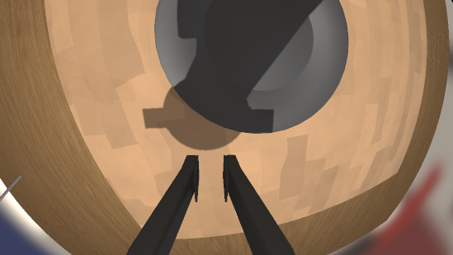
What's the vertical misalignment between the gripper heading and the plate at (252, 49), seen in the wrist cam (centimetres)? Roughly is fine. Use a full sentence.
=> Aligning the fingers with the plate, as seen in the wrist camera, takes a vertical move of 9 centimetres up.
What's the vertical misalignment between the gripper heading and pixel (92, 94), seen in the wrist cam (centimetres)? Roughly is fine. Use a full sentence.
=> Aligning the fingers with pixel (92, 94), as seen in the wrist camera, takes a vertical move of 5 centimetres up.
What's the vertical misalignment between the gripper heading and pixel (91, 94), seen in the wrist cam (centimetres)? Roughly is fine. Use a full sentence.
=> Aligning the fingers with pixel (91, 94), as seen in the wrist camera, takes a vertical move of 5 centimetres up.
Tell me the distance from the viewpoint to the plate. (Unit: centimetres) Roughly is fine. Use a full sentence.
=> Looking through the camera, the plate is about 18 centimetres away.
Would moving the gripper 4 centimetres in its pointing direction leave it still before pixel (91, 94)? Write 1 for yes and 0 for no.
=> 1
